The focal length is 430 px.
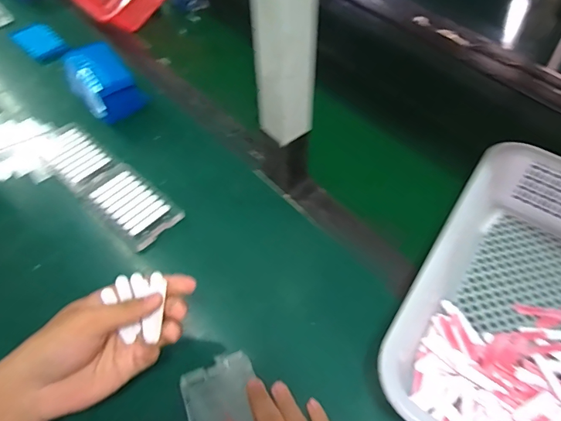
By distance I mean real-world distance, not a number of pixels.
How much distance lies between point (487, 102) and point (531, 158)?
28.1cm

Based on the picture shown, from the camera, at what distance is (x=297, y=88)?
0.433 meters

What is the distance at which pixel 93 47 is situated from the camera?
2.194ft

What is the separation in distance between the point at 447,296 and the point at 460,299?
0.014 m

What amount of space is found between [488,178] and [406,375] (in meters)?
0.234

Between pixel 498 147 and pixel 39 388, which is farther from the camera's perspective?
pixel 498 147

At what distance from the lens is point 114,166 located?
59.1 centimetres

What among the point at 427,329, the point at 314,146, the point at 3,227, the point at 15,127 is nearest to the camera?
the point at 427,329

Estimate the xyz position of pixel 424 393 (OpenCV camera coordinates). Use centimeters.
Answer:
(13.9, 17.3, 41.3)

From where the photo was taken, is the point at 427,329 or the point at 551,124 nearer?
the point at 427,329

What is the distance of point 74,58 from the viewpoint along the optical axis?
0.665 meters

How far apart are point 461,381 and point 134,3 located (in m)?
0.768

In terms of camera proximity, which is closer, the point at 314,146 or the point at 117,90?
the point at 117,90

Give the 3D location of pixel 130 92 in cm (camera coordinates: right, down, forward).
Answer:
(-21.8, -17.7, 65.2)

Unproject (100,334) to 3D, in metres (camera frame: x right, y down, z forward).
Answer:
(-0.142, 0.098, 0.369)

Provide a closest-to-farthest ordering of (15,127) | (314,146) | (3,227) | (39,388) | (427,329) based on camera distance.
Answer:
(39,388), (427,329), (3,227), (15,127), (314,146)

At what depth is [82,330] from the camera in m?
0.361

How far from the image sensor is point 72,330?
359 millimetres

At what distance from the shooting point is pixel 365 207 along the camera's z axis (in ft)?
2.613

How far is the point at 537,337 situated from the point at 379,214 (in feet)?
1.272

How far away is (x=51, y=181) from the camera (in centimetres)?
60.4

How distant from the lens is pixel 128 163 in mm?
601

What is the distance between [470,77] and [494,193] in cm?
29.4
